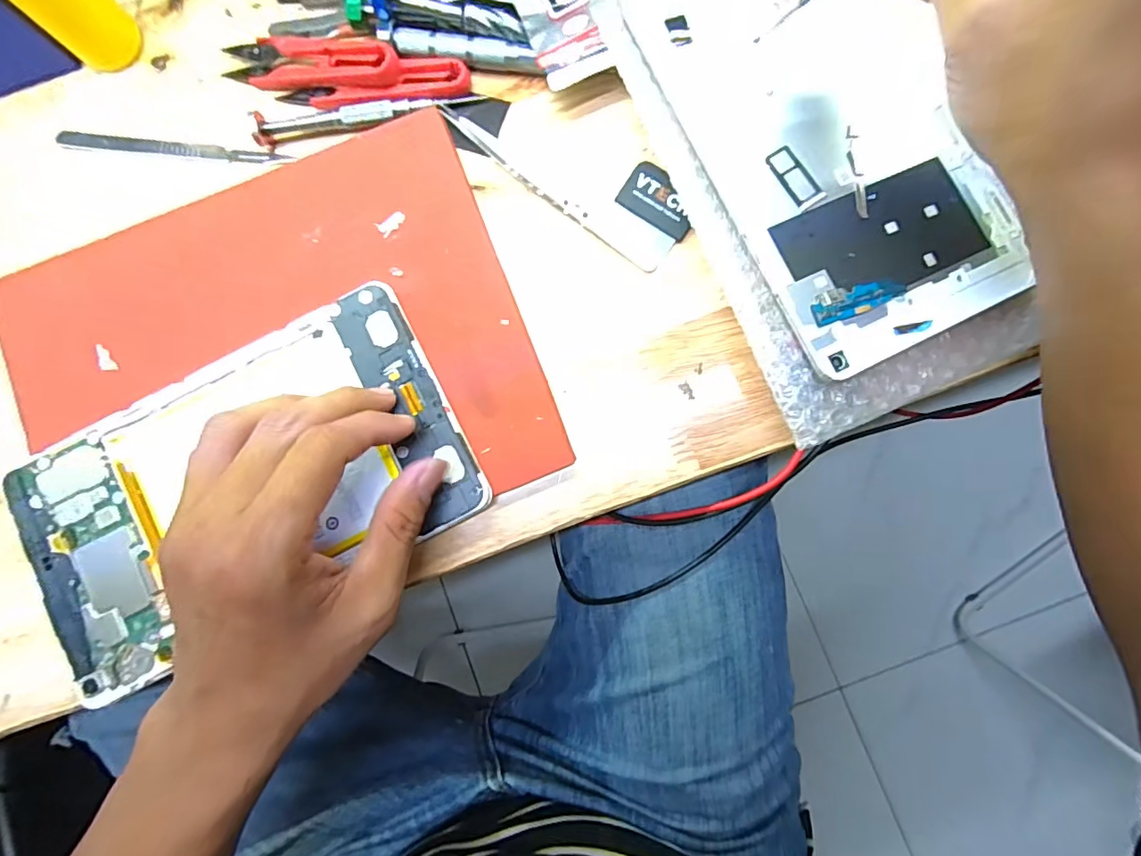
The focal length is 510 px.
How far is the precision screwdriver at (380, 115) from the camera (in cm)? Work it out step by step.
Opposite edges: (254, 120), (490, 99)
Actual size across the view ≈ 12.1 cm
Size in pixels = √((490 − 254)² + (120 − 99)²) = 237 px
Distance from the camera = focal length × actual size ÷ size in pixels = 510 × 12.1 ÷ 237 = 26.0 cm
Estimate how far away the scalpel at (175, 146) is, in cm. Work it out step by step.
Opposite edges: (55, 137), (293, 160)
Actual size across the view ≈ 12.6 cm
Size in pixels = √((293 − 55)² + (160 − 137)²) = 239 px
Distance from the camera = focal length × actual size ÷ size in pixels = 510 × 12.6 ÷ 239 = 26.9 cm
